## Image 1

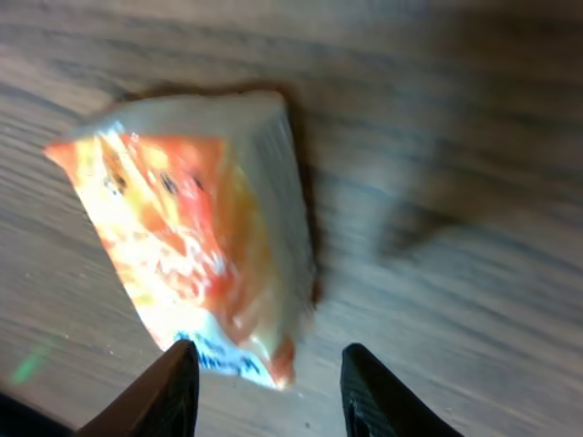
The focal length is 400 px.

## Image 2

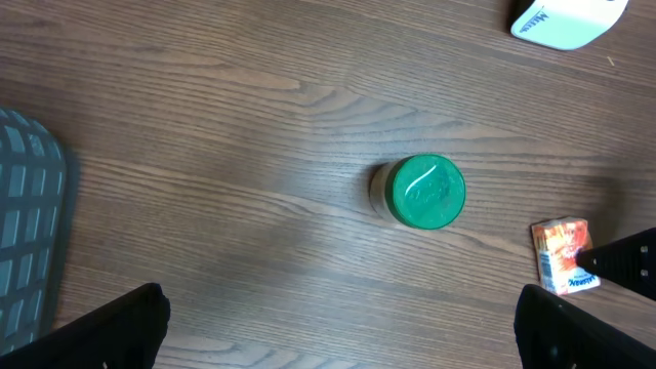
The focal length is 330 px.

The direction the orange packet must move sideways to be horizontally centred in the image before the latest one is right.
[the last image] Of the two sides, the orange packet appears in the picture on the right.
